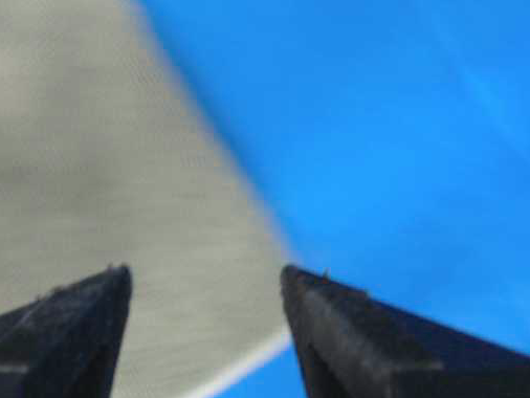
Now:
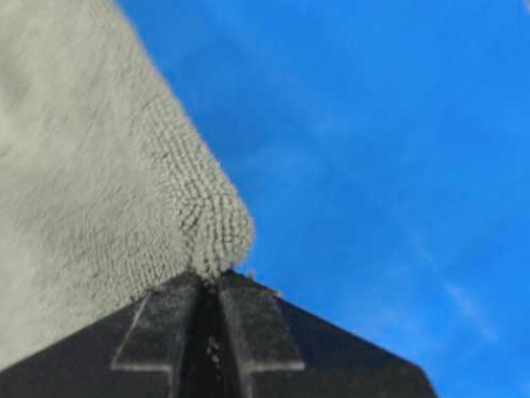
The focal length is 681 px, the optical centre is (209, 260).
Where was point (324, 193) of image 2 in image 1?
out of view
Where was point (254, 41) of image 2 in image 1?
out of view
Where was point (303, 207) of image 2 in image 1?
out of view
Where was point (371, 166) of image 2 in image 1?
out of view
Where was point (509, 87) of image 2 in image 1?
out of view
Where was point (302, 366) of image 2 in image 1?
on the gripper
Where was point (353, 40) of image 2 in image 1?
out of view
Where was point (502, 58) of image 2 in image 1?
out of view
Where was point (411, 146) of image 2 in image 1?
out of view
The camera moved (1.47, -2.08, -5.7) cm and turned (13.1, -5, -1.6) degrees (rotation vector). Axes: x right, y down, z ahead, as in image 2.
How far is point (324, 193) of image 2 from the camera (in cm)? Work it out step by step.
Same point in image 1: out of view, so can't triangulate
Estimated depth ≈ 33.9 cm
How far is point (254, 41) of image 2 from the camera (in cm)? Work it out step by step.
Same point in image 1: out of view, so can't triangulate
Estimated depth ≈ 34.4 cm
